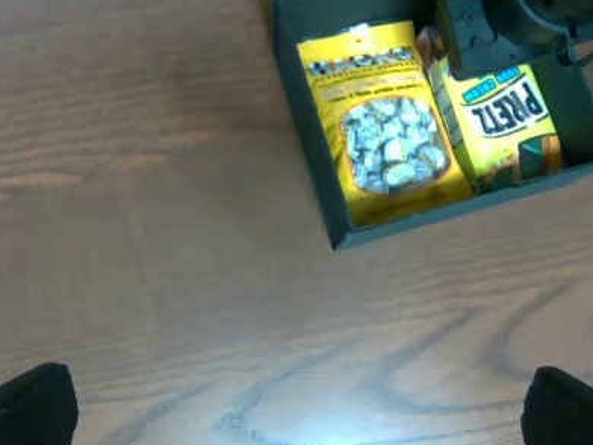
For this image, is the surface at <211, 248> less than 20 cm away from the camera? no
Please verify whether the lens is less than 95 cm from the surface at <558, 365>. yes
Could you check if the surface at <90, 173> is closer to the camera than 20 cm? no
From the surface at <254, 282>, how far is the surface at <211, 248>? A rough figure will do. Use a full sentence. The surface at <254, 282> and the surface at <211, 248> sit about 4 cm from each other.
